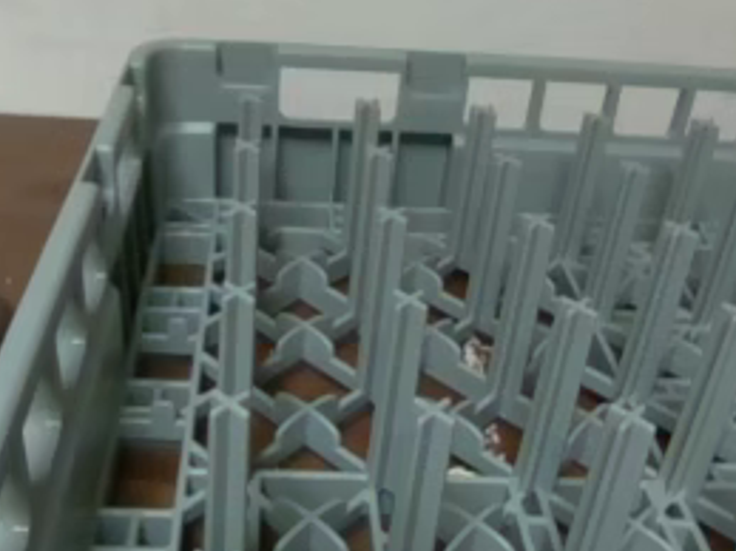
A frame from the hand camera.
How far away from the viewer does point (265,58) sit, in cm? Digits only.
30.7
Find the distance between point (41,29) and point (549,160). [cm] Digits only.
37.7
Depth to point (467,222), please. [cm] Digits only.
33.6
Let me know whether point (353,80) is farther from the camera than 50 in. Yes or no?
No.
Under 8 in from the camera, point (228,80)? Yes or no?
No.
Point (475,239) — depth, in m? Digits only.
0.336
